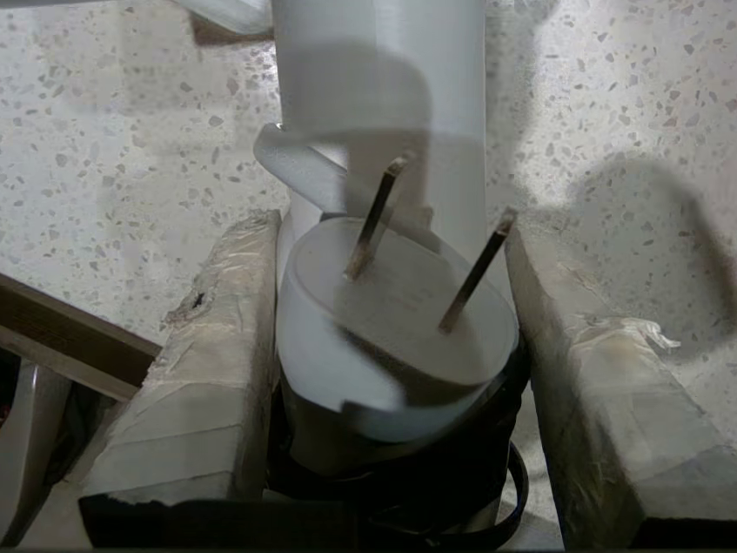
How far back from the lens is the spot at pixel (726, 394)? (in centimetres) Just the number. 52.8
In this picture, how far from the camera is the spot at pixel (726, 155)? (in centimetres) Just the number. 45.3
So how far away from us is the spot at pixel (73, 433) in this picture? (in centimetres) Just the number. 100.2
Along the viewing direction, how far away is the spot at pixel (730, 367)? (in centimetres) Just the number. 52.1
